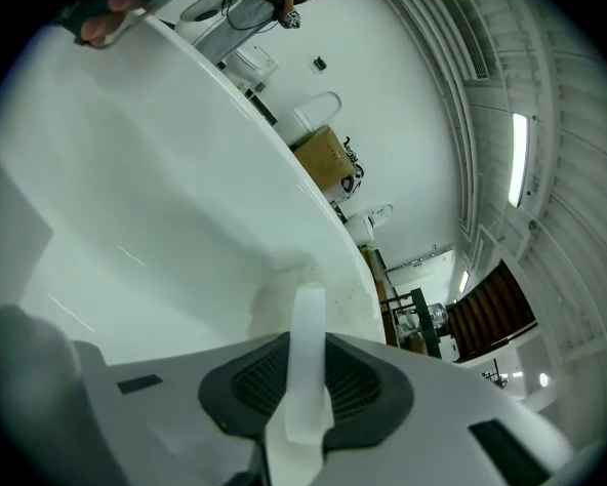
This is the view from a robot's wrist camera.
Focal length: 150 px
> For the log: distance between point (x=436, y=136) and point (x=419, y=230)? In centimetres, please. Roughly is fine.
185 centimetres
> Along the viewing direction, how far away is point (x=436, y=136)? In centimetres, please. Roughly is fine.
166 centimetres
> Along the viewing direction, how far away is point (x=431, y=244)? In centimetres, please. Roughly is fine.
303 centimetres
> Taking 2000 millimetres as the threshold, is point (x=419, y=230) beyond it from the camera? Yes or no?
Yes
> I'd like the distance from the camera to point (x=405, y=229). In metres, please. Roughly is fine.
2.86 metres
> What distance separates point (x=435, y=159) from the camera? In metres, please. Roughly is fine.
1.88 metres
